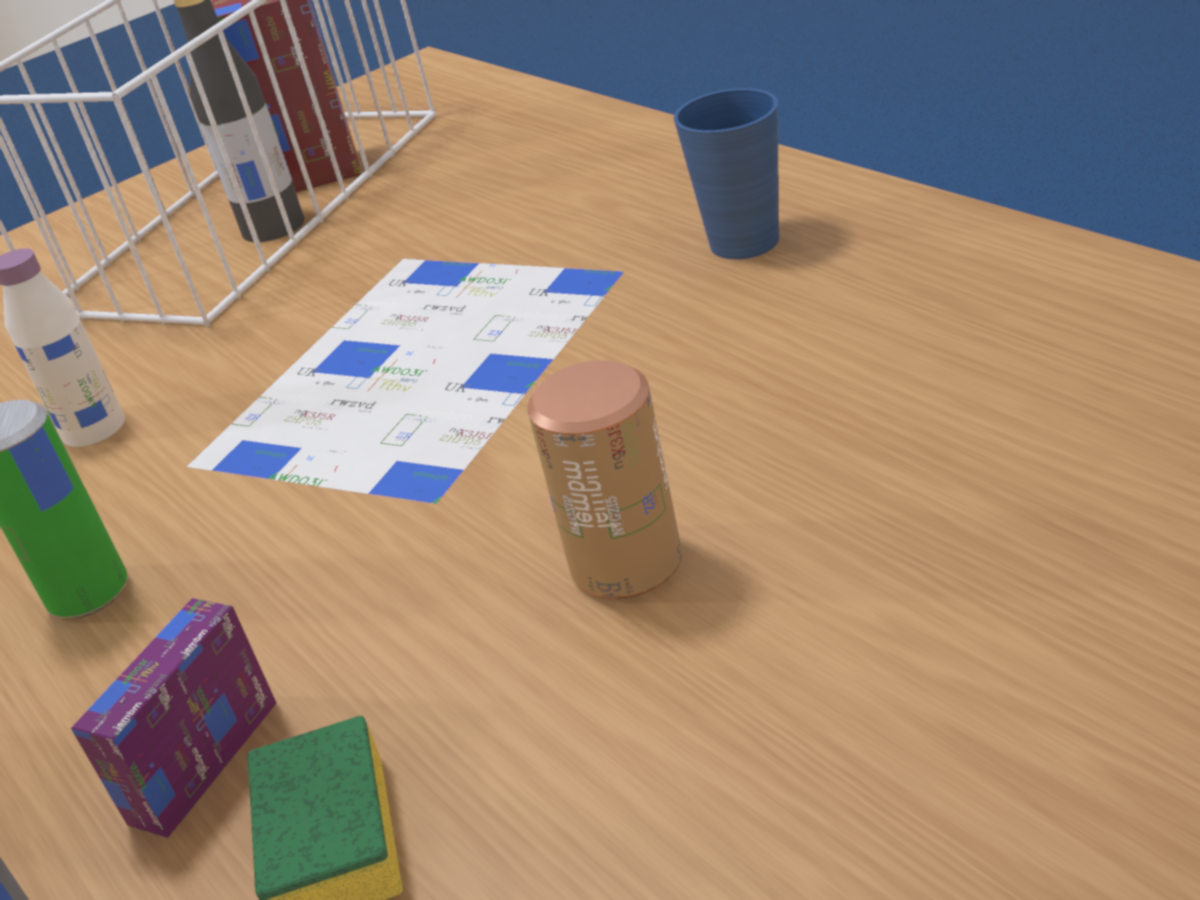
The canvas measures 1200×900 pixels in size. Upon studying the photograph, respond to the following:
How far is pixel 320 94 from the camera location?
1313mm

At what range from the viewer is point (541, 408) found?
73.6cm

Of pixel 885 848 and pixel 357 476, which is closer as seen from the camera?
pixel 885 848

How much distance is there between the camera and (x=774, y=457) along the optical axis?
86.8cm

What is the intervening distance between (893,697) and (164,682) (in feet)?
1.18

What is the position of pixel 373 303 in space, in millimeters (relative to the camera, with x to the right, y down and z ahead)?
(-184, -119, 1138)

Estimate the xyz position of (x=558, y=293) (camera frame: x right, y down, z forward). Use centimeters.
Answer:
(-3.2, -12.2, 109.2)

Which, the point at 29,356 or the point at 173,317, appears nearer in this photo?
the point at 29,356

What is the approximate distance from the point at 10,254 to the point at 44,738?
37.4 centimetres

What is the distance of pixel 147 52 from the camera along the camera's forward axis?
494.1 centimetres

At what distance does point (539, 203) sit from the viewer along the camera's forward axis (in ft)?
4.05

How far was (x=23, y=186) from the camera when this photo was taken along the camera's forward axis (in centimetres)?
114.6

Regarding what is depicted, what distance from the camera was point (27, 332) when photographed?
0.98 metres

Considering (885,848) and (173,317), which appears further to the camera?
(173,317)

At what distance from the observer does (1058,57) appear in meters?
3.42

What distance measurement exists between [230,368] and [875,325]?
1.627ft

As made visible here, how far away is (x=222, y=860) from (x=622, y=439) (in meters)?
0.29
